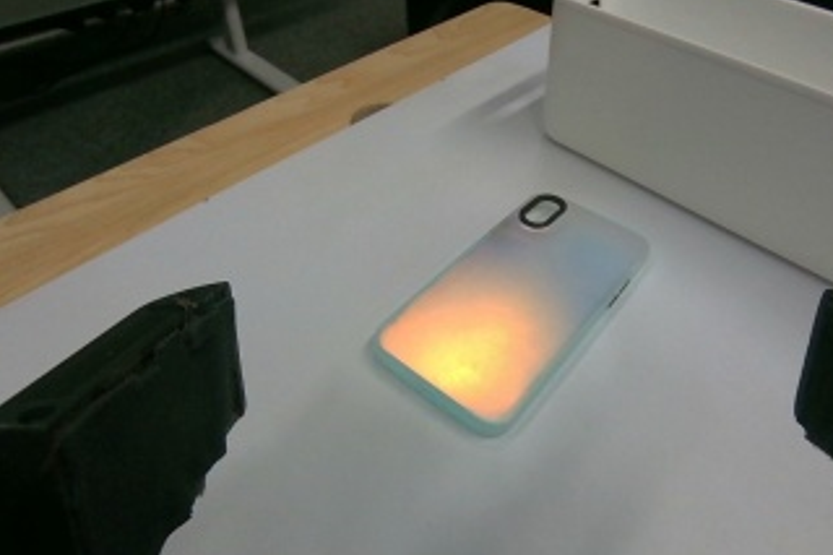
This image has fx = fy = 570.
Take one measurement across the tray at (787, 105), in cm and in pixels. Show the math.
Physical span ~ 13.2 cm
Edges: (757, 243), (827, 11)
Span in the image = sqrt((827 - 757)**2 + (243 - 11)**2) = 242 px
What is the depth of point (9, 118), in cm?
144.8
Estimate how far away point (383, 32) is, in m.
1.887
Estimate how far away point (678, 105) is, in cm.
29.3
